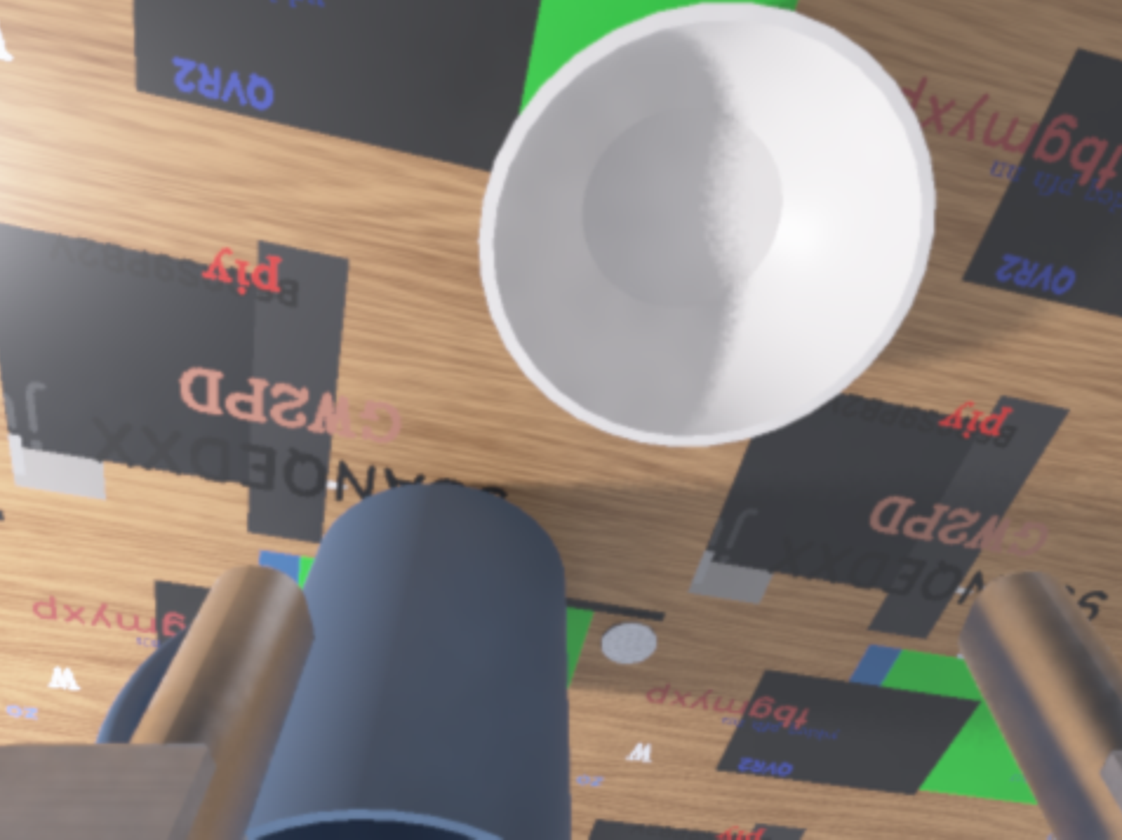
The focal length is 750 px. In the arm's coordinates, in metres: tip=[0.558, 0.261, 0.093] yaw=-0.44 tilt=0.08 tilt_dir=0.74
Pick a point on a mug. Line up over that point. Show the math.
Mug: at (417, 678)
Where the gripper would land: (599, 330)
Offset right in the image ≈ -0.045 m
Offset up in the image ≈ -0.060 m
Image right, in the arm's axes = (cos(yaw), sin(yaw)) = (cos(-0.44), sin(-0.44)) = (0.905, -0.426)
Image up, in the arm's axes = (-sin(yaw), cos(yaw)) = (0.426, 0.905)
Move = offset right × image right + offset up × image up = -0.045 × (0.905, -0.426) + (-0.060) × (0.426, 0.905) = (-0.066, -0.035) m
Goal = tip + move = (0.558, 0.261) + (-0.066, -0.035) = (0.492, 0.226) m
Distance to move = √((-0.066)² + (-0.035)²) = 0.075 m
Lined up to begin with (within 0.02 m)? 0.075 ≥ 0.02, so no
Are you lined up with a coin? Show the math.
Coin: at (629, 641)
Where the gripper would land: (599, 330)
Offset right in the image ≈ 0.014 m
Offset up in the image ≈ -0.129 m
Image right, in the arm's axes = (cos(yaw), sin(yaw)) = (cos(-0.44), sin(-0.44)) = (0.905, -0.426)
Image up, in the arm's axes = (-sin(yaw), cos(yaw)) = (0.426, 0.905)
Move = offset right × image right + offset up × image up = 0.014 × (0.905, -0.426) + (-0.129) × (0.426, 0.905) = (-0.042, -0.123) m
Goal = tip + move = (0.558, 0.261) + (-0.042, -0.123) = (0.516, 0.138) m
Distance to move = √((-0.042)² + (-0.123)²) = 0.130 m
Lined up (within 0.02 m)? 0.130 ≥ 0.02, so no
